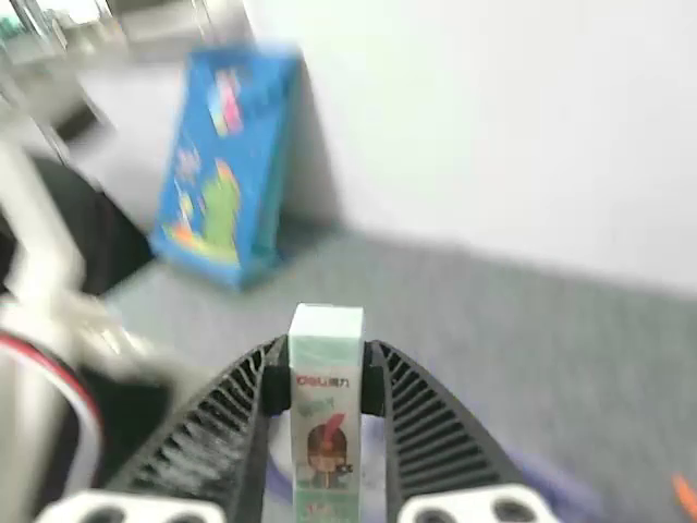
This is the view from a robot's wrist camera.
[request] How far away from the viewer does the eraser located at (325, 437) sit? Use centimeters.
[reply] 12.7
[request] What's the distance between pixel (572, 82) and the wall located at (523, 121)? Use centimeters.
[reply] 5.2
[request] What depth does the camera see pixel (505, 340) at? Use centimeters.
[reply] 43.1
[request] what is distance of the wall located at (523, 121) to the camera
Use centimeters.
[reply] 43.5
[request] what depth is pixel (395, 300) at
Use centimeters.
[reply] 51.0
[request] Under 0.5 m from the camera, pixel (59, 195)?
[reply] nope
